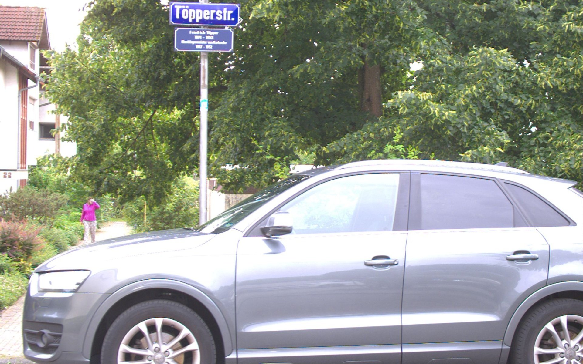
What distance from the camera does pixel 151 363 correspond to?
20.6ft

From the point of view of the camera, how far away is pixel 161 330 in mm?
6261

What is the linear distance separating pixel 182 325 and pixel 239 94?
6457 millimetres

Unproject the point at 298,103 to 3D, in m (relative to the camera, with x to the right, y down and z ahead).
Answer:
(0.11, -0.88, 12.26)

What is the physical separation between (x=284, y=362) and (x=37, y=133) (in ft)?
134

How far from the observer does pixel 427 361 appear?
640 centimetres

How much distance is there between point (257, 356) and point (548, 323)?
1840mm

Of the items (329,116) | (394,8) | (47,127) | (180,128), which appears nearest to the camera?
(394,8)

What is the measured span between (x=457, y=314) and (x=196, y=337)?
1.62 meters

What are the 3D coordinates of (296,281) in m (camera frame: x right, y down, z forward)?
(0.04, 0.63, 6.34)

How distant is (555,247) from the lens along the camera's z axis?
6582 mm

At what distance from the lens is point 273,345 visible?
631cm

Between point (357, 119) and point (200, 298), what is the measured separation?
267 inches

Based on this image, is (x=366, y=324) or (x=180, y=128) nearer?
(x=366, y=324)

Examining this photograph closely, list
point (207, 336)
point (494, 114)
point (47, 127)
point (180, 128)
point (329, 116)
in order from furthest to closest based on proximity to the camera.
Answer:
point (47, 127) → point (180, 128) → point (329, 116) → point (494, 114) → point (207, 336)

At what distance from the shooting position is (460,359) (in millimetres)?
6327

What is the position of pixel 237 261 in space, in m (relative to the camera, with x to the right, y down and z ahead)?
(-0.32, 0.50, 6.37)

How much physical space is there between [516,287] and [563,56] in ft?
15.5

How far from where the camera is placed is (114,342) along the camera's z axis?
630cm

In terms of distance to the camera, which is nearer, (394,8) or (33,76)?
(394,8)

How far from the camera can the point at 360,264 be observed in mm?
6387

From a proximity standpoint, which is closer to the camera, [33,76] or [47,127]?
[33,76]

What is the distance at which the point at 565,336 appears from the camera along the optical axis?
6.54 m
